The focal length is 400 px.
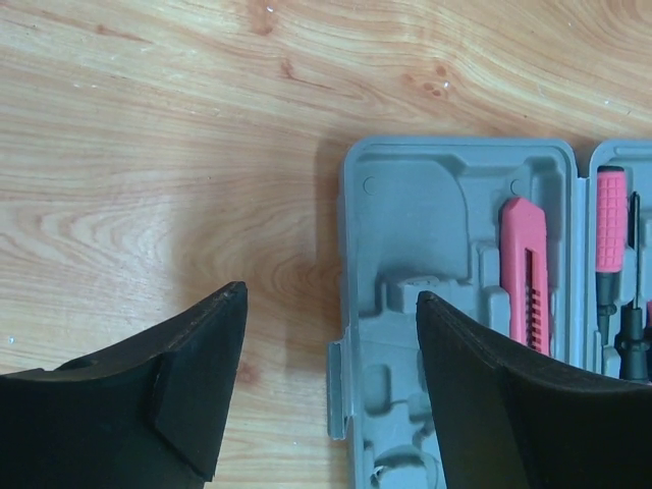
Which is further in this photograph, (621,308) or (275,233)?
(621,308)

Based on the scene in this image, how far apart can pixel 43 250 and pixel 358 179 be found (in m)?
0.14

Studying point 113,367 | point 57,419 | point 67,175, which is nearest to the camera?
point 57,419

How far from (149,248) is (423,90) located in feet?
0.49

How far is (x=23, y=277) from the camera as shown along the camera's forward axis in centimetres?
15.9

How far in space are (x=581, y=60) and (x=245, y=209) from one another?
0.20 m

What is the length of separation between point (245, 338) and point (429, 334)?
92mm

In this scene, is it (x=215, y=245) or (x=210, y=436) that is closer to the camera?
(x=210, y=436)

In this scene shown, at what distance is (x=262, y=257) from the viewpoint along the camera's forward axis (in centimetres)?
18.4

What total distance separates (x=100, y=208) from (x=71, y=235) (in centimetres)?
1.6

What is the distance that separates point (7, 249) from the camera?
0.16 m

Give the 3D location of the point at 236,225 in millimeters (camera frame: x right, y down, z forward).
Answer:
(-43, -10, 180)

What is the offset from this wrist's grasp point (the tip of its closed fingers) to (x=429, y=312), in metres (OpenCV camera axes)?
(0.032, 0.002, -0.019)

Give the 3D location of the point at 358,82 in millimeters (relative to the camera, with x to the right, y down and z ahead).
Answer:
(12, -79, 189)

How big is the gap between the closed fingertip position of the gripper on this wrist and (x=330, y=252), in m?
0.05

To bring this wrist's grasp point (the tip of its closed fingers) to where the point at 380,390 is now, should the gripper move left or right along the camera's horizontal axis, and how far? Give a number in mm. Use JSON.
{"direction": "right", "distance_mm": 24}

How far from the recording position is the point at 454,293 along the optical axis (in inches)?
7.61

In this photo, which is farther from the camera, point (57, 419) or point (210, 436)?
point (210, 436)

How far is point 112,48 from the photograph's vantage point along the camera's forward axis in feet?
0.53

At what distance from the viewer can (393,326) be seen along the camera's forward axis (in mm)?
191

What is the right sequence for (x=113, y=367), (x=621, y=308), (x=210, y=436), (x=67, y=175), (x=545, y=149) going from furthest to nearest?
(x=621, y=308), (x=545, y=149), (x=67, y=175), (x=210, y=436), (x=113, y=367)

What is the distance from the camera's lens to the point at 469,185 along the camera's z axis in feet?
0.66

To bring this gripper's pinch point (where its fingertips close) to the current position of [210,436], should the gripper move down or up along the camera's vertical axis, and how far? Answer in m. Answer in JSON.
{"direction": "down", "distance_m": 0.034}

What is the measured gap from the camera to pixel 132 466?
2.78 inches

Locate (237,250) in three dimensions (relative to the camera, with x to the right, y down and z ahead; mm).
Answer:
(-43, 1, 181)

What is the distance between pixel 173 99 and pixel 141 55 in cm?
2.1

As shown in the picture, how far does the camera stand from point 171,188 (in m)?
0.17
